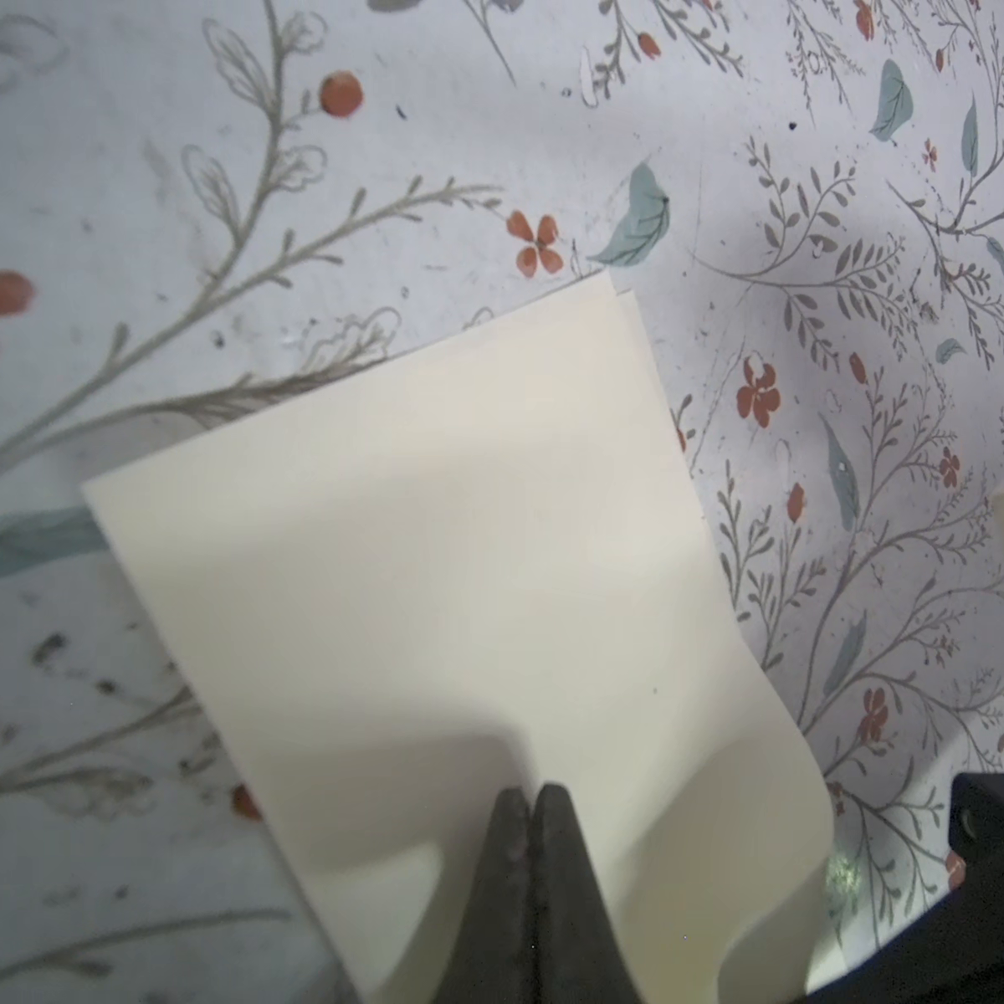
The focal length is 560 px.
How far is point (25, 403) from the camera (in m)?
0.067
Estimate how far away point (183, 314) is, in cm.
7.6
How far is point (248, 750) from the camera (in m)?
0.077
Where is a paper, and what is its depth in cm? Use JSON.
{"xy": [420, 562], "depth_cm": 9.0}
